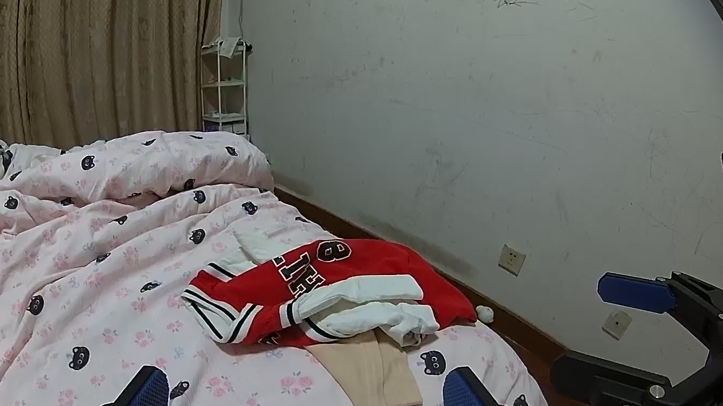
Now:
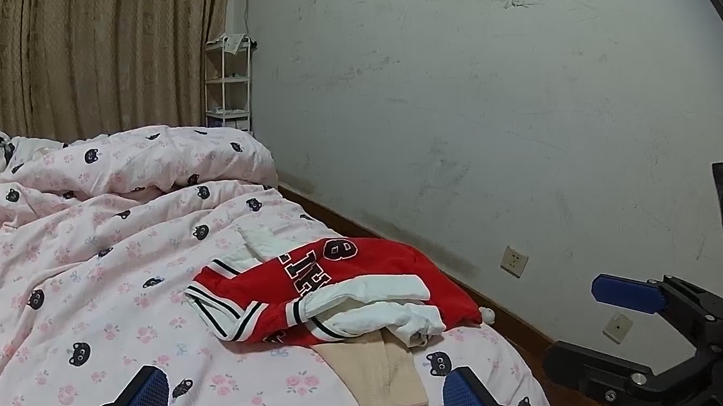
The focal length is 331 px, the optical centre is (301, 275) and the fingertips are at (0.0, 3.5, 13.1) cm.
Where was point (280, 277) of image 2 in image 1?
[274, 279]
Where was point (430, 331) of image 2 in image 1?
[423, 330]
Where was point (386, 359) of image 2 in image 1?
[380, 358]
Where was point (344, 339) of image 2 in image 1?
[338, 340]
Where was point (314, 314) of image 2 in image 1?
[308, 316]
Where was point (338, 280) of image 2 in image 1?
[332, 281]
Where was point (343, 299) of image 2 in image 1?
[336, 300]
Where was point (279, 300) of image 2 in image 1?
[273, 302]
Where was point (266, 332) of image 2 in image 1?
[261, 334]
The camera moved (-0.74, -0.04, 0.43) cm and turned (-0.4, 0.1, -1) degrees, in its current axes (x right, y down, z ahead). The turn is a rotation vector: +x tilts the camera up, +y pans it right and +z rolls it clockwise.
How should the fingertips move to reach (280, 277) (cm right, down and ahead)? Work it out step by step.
Same point in image 1: (274, 279)
Lens distortion: small
Without the rotation = (274, 279) rotated by (0.4, -0.1, 1) degrees = (273, 276)
Disparity in x = 273 - 280 = -7 px, too small to triangulate
Estimated depth ≈ 38.1 cm
Right of the camera = (x - centre x) × depth / focal length = (280 - 301) × 38.1 / 331 = -2.4 cm
Down from the camera = (y - centre y) × depth / focal length = (277 - 275) × 38.1 / 331 = 0.2 cm
Offset = (right, down, depth) - fingertips = (-2.4, 0.2, 38.1) - (0.0, 3.5, 13.1) = (-2.4, -3.3, 25.0) cm
If I closed now, would that point be between the fingertips? no
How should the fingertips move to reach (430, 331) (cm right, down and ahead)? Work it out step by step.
Same point in image 1: (423, 330)
Lens distortion: small
Without the rotation = (423, 330) rotated by (0.4, -0.1, 1) degrees = (421, 330)
Disparity in x = 421 - 430 = -9 px, too small to triangulate
Estimated depth ≈ 32.4 cm
Right of the camera ≈ 13.4 cm
Down from the camera ≈ 5.8 cm
Offset = (right, down, depth) - fingertips = (13.4, 5.8, 32.4) - (0.0, 3.5, 13.1) = (13.4, 2.3, 19.3) cm
If I closed now, would that point be between the fingertips? no
